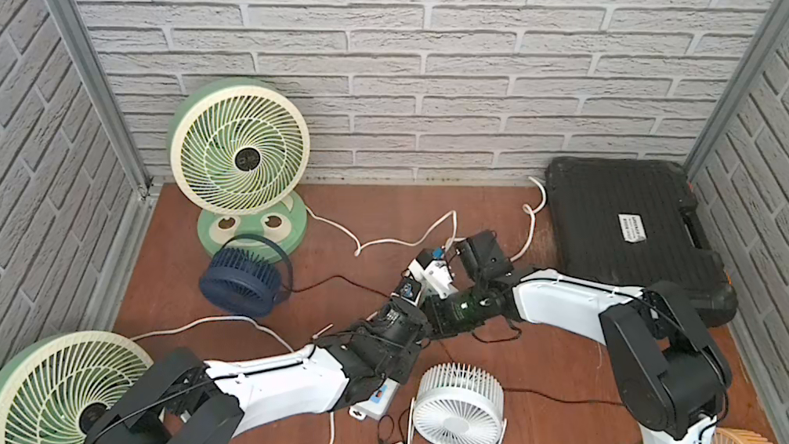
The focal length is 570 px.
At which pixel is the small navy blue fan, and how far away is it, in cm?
(234, 282), 92.2 cm
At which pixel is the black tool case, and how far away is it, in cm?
(629, 222), 106.6 cm
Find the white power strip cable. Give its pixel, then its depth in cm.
(530, 211), 112.8 cm
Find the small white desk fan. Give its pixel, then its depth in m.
(459, 406), 0.787 m
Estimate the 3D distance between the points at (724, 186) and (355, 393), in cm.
90.0
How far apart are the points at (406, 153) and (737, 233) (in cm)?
66.3
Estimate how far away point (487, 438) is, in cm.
81.6
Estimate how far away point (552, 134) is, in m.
1.176
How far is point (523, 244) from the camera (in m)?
1.113
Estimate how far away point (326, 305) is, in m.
1.034
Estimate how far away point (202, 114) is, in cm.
87.9
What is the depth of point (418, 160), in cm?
122.3
